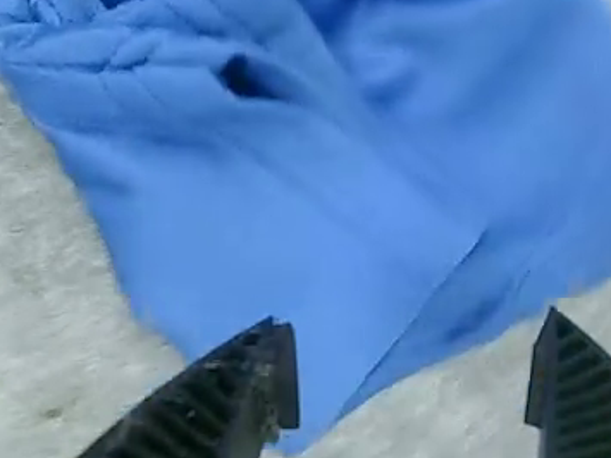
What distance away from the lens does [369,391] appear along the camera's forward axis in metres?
0.218

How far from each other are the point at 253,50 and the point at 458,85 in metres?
0.053

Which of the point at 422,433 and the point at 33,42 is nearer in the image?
the point at 33,42

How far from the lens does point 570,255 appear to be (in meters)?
0.213

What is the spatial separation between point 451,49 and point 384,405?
10.7 centimetres

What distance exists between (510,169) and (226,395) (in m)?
0.119

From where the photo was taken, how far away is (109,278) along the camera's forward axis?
0.210 metres

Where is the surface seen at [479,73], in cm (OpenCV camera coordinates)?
(4.4, -4.0, 19.7)

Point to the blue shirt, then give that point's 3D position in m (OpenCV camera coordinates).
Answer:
(333, 88), at (0.007, -0.035, 0.192)

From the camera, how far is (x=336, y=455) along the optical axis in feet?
0.777

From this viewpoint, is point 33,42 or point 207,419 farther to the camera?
point 33,42

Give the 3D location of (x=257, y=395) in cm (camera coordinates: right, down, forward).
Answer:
(-0.7, 2.5, 11.8)

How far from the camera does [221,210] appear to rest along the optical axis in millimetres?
200

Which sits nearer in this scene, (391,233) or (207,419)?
(207,419)

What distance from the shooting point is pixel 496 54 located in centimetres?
19.5

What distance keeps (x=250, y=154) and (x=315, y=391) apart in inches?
2.62

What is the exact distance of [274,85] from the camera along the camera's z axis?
0.621 ft

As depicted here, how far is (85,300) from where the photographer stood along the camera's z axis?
0.693ft
